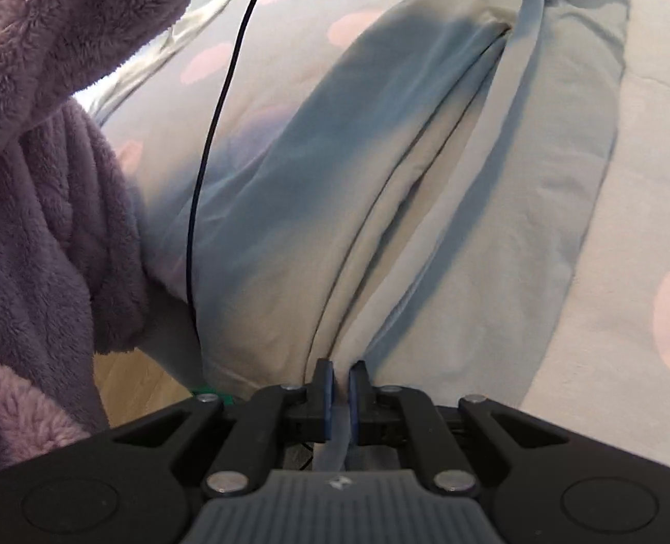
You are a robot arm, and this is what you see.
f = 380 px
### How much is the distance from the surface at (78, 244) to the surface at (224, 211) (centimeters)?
12.2

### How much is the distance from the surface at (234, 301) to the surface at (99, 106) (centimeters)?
37.0

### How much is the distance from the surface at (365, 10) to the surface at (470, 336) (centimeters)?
32.9

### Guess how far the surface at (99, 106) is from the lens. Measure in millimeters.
397

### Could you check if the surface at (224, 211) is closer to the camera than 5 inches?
No.

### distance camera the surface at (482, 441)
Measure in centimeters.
7.0

